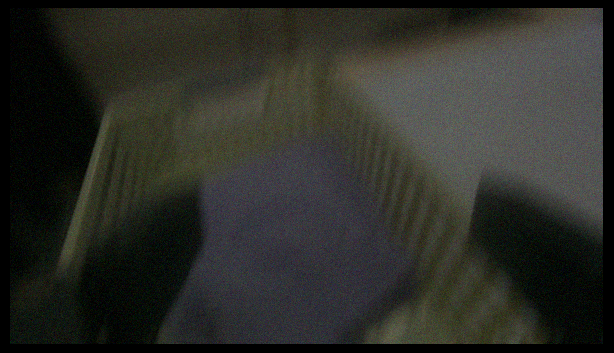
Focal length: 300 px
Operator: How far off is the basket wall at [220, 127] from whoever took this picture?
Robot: approx. 30.6 cm
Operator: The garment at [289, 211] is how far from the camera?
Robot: approx. 24.3 cm
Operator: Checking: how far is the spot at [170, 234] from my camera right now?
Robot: approx. 7.5 cm
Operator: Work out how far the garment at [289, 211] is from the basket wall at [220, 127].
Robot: approx. 12.4 cm
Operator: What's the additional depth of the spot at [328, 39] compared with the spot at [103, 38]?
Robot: approx. 38.0 cm
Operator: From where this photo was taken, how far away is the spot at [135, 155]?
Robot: approx. 28.2 cm
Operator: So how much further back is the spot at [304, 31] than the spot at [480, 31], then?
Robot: approx. 88.1 cm
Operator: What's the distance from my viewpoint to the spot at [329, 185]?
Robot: approx. 25.6 cm
